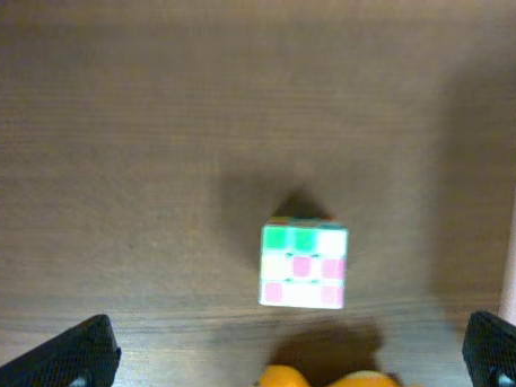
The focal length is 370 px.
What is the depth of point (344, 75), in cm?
29.5
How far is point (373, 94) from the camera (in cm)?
29.5
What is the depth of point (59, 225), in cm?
31.0
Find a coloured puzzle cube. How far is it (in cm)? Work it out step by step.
Position in the image: (302, 242)
Opposite edges: (260, 260), (344, 265)
Apparent size = √((344 - 260)² + (265 - 260)²) = 84 px
True size ≈ 5.7 cm
Depth = focal length · true size / apparent size = 370 · 5.7 / 84 = 25.1 cm
